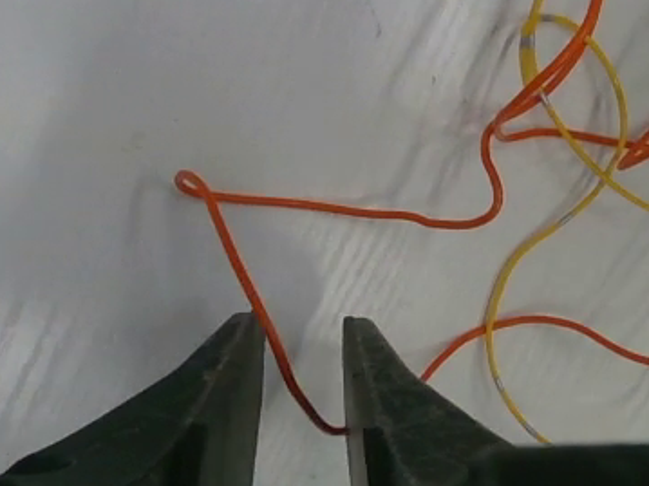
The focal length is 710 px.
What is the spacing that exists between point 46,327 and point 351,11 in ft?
0.312

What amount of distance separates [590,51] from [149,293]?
0.385 feet

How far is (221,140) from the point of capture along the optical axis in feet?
0.501

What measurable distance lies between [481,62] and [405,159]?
2.8 cm

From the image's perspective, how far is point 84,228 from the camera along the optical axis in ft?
0.492

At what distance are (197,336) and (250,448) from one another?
31 mm

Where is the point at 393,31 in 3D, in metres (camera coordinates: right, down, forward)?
(0.015, -0.047, 0.156)

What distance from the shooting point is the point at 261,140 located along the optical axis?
0.507 feet

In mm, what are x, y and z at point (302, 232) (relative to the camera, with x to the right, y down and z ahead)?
(-5, -2, 161)

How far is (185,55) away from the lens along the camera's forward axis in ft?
0.482

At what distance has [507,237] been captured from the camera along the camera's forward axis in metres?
0.174

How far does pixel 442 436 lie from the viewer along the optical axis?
82mm

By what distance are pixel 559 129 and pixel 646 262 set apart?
1.81 inches

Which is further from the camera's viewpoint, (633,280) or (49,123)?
(633,280)

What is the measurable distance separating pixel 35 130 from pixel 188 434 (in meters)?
0.086

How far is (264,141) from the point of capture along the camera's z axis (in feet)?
0.508

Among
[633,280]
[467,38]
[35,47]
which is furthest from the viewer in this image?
[633,280]

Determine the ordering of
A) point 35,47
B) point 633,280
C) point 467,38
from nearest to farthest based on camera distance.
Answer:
point 35,47 → point 467,38 → point 633,280

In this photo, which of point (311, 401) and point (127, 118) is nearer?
point (127, 118)

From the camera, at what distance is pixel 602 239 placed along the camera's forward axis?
0.181 m

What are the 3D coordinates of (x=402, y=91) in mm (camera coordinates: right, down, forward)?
(17, -34, 159)

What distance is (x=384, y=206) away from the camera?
0.165 meters

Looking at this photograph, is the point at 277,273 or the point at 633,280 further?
the point at 633,280
